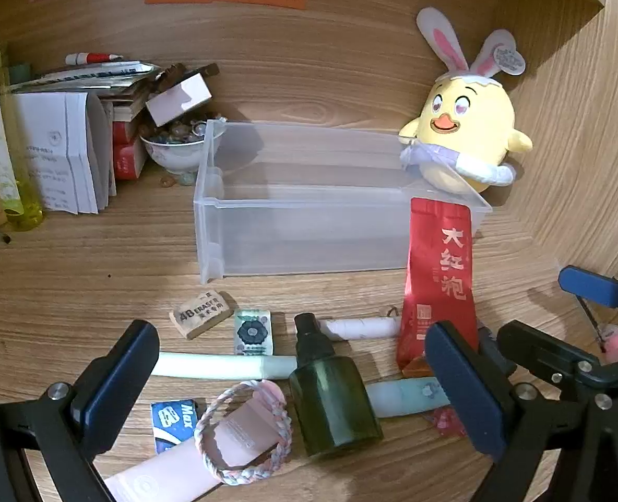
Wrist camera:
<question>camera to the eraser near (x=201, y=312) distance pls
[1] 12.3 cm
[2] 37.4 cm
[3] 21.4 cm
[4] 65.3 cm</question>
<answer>3</answer>
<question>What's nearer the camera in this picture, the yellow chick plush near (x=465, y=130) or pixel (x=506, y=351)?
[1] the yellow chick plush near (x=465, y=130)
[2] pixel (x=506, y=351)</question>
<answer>2</answer>
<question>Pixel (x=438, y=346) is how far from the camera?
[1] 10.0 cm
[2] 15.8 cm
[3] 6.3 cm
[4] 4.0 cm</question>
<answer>1</answer>
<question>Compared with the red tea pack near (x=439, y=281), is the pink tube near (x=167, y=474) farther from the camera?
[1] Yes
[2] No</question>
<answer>2</answer>
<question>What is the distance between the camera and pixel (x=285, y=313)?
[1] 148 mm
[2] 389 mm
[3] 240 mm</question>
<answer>3</answer>
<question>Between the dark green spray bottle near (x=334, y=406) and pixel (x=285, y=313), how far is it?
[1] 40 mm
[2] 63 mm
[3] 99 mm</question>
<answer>3</answer>
